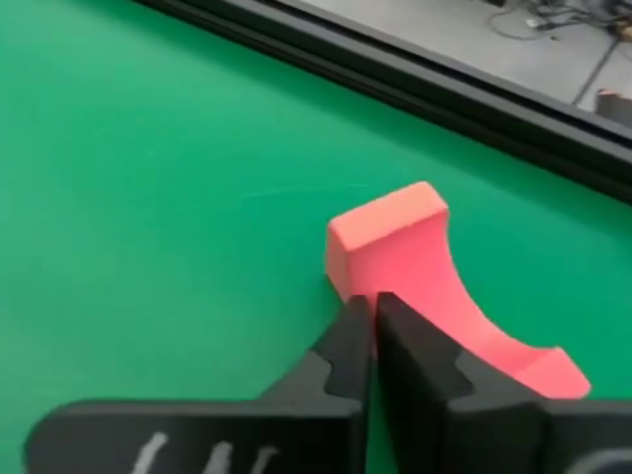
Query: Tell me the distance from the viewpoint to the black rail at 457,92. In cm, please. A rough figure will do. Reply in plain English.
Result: Close to 15cm.
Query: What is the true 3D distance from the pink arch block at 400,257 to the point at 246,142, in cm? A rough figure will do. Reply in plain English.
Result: They're about 7cm apart.
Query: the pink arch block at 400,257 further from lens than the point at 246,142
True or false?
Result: False.
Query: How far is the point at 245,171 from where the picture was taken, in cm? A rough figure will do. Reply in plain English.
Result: The point at 245,171 sits about 13cm away.
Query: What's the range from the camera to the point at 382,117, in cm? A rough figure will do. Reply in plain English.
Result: Looks like 16cm.
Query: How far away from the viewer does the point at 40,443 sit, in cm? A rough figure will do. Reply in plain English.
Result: Its depth is about 4cm.
